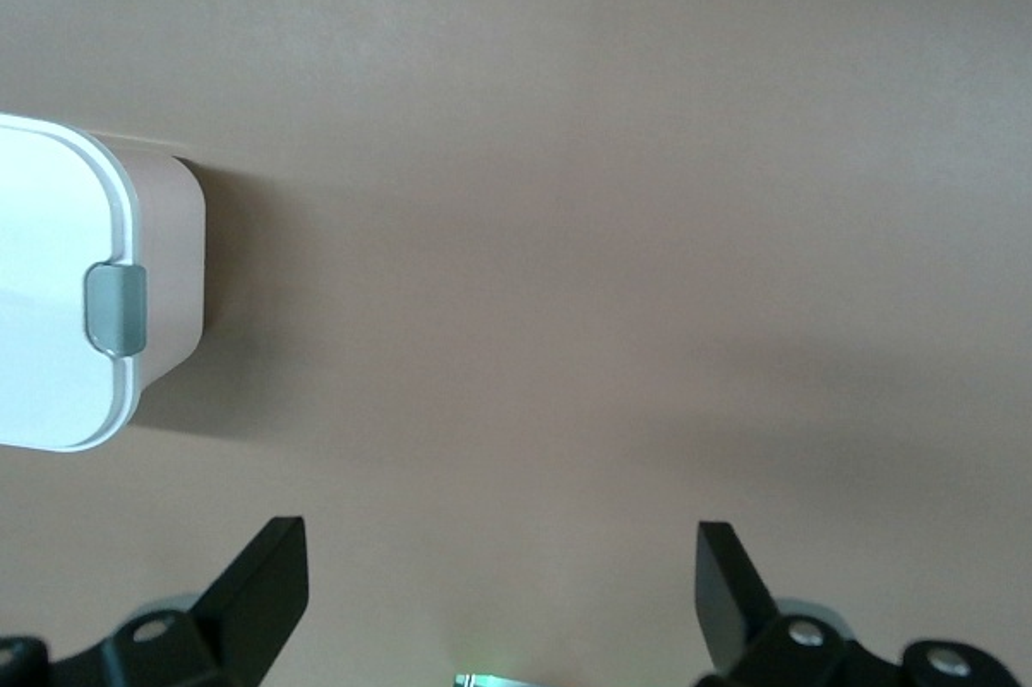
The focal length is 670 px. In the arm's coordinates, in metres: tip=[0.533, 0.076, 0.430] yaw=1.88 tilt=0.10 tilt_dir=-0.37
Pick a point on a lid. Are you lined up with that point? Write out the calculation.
Lid: pixel (74, 310)
Going straight down, the gripper lands at: (565, 271)
Gap right in the image ≈ -0.332 m
Gap up in the image ≈ -0.002 m
Image right, in the arm's axes = (cos(yaw), sin(yaw)) = (cos(1.88), sin(1.88)) = (-0.304, 0.953)
Image up, in the arm's axes = (-sin(yaw), cos(yaw)) = (-0.953, -0.304)
Move = gap right * image right + gap up * image up = -0.332 * (-0.304, 0.953) + (-0.002) * (-0.953, -0.304) = (0.103, -0.316) m
Goal = tip + move = (0.533, 0.076) + (0.103, -0.316) = (0.636, -0.240) m
Length of the move = sqrt(0.103^2 + (-0.316)^2) = 0.332 m
Lined up (within 0.02 m)? 0.332 >= 0.02, so no
